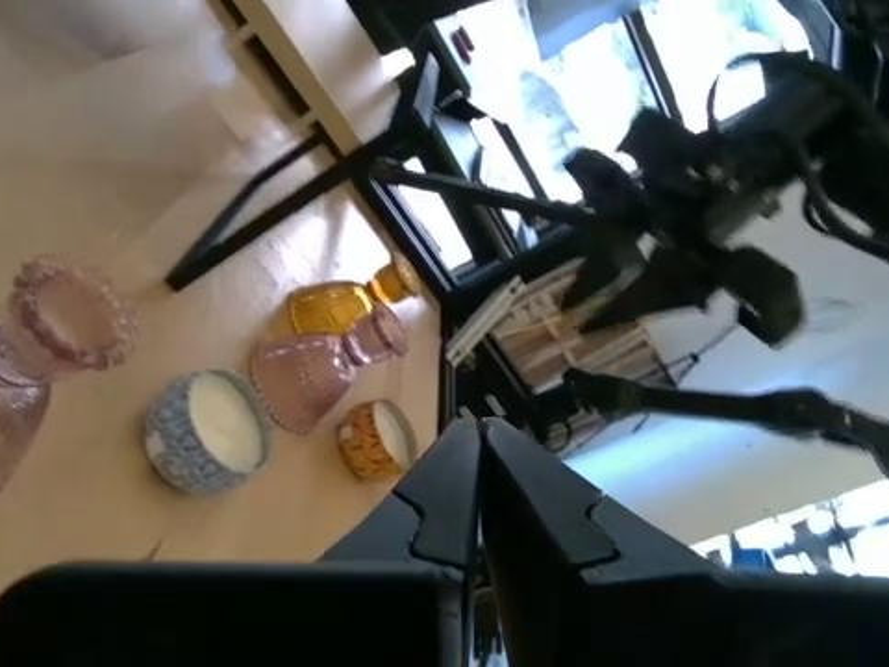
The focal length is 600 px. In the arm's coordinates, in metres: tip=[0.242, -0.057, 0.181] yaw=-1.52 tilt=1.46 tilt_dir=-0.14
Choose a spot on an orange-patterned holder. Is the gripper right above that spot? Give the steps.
Orange-patterned holder: pixel (378, 443)
Spot straight below the gripper: left of the picture
Offset right in the picture ≈ 0.164 m
Offset up in the picture ≈ 0.236 m
Picture right, in the arm's axes = (cos(yaw), sin(yaw)) = (cos(-1.52), sin(-1.52)) = (0.051, -0.999)
Picture up, in the arm's axes = (-sin(yaw), cos(yaw)) = (0.999, 0.051)
Move = offset right × picture right + offset up × picture up = 0.164 × (0.051, -0.999) + 0.236 × (0.999, 0.051) = (0.244, -0.152) m
Goal = tip + move = (0.242, -0.057) + (0.244, -0.152) = (0.486, -0.209) m
Length of the move = √(0.244² + (-0.152)²) = 0.287 m
Lined up (within 0.02 m)? 0.287 ≥ 0.02, so no
